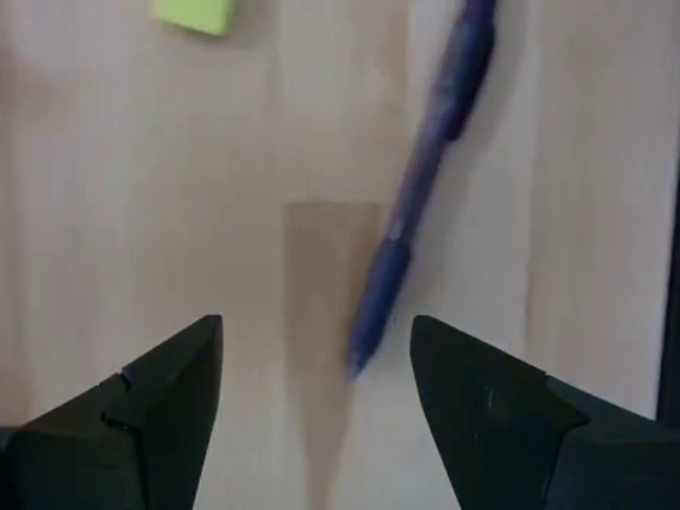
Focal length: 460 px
1. Tell me the gap between the fingertips and the purple pen at (415, 213). No need to be exact. Reply in plain English.
My estimate: 0.06 metres.
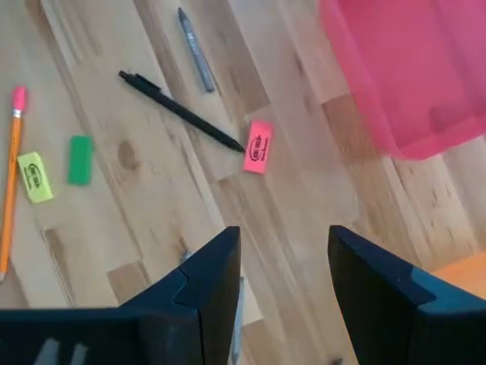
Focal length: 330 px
2. Tell me the gap between the fingertips and the yellow eraser at (33, 174). No need to be exact. Reply in plain English.
My estimate: 0.32 metres.
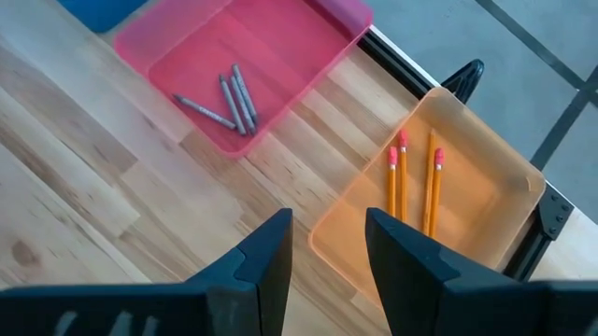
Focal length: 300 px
3. Tell me the gap between the fingertips and the bins at (485, 202). No need to be exact. Reply in plain English.
My estimate: 0.40 metres.
